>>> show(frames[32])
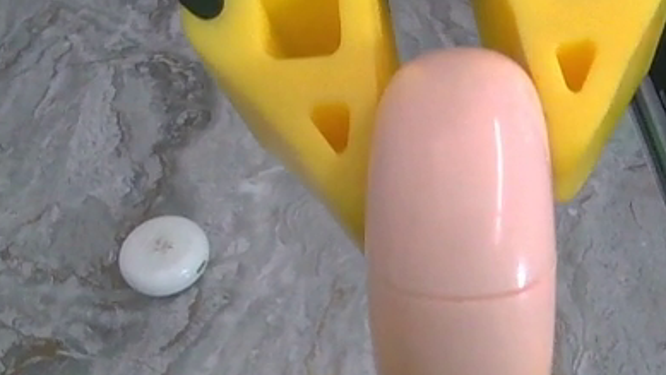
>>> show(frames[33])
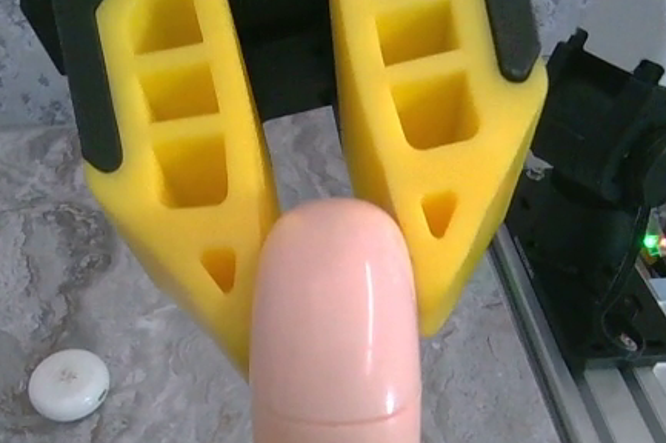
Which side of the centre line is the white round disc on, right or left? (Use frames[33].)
Left.

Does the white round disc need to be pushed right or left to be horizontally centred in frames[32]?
Right.

